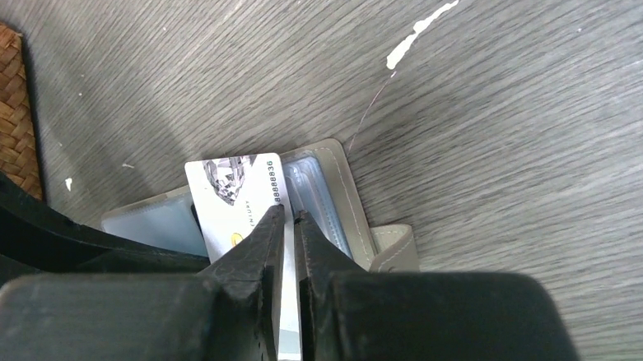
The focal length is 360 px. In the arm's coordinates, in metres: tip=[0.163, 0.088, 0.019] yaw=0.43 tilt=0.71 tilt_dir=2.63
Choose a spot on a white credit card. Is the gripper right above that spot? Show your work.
White credit card: pixel (237, 182)
Spot straight below the gripper: (303, 205)
Gap right in the image ≈ -0.029 m
Gap up in the image ≈ 0.009 m
Image right, in the arm's axes = (cos(yaw), sin(yaw)) = (cos(0.43), sin(0.43)) = (0.909, 0.417)
Image up, in the arm's axes = (-sin(yaw), cos(yaw)) = (-0.417, 0.909)
Move = gap right × image right + gap up × image up = -0.029 × (0.909, 0.417) + 0.009 × (-0.417, 0.909) = (-0.030, -0.004) m
New position = tip + move = (0.163, 0.088) + (-0.030, -0.004) = (0.133, 0.084) m
Distance to move = √((-0.030)² + (-0.004)²) = 0.030 m
Lined up (within 0.02 m)? 0.030 ≥ 0.02, so no
